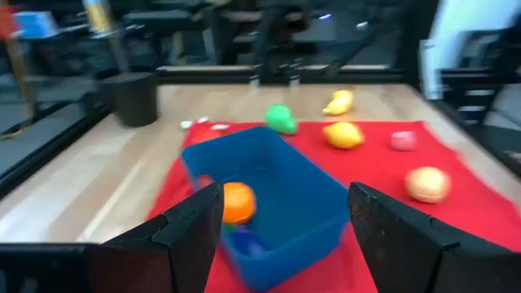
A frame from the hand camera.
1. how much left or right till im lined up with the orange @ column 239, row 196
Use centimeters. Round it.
4 centimeters to the left.
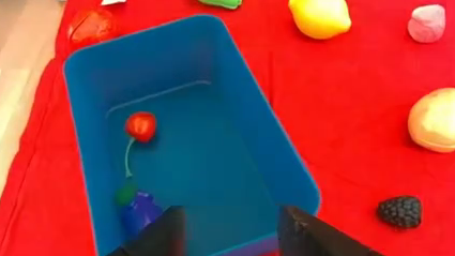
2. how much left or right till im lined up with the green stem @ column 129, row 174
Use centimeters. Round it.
6 centimeters to the left.
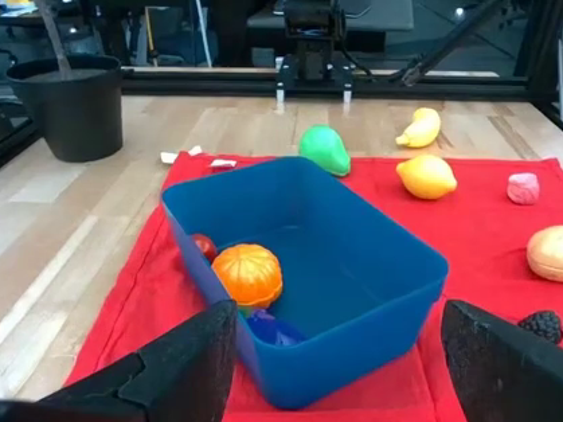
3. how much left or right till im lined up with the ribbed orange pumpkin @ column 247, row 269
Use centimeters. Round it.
5 centimeters to the left.
